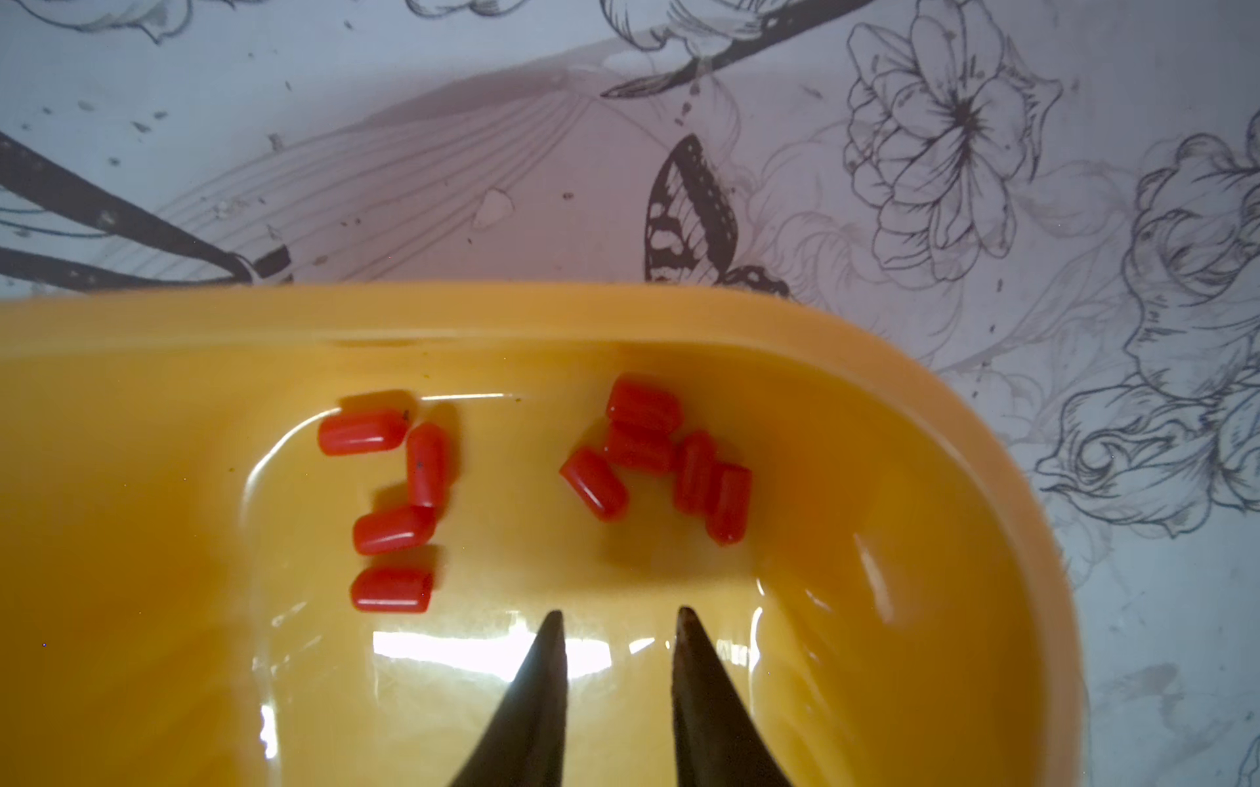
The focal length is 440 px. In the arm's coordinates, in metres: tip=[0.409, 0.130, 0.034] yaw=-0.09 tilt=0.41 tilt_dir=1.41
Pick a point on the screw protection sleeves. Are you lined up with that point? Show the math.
Screw protection sleeves: at (644, 450)
Where the gripper would land: (617, 588)
Gap right in the image ≈ 0.006 m
Gap up in the image ≈ 0.036 m
Image right, in the arm's axes = (cos(yaw), sin(yaw)) = (cos(-0.09), sin(-0.09)) = (0.996, -0.090)
Image up, in the arm's axes = (-sin(yaw), cos(yaw)) = (0.090, 0.996)
Move = gap right × image right + gap up × image up = 0.006 × (0.996, -0.090) + 0.036 × (0.090, 0.996) = (0.009, 0.035) m
New position = tip + move = (0.409, 0.130) + (0.009, 0.035) = (0.418, 0.165) m
Length of the move = √(0.009² + 0.035²) = 0.036 m
Lined up (within 0.02 m)? 0.036 ≥ 0.02, so no
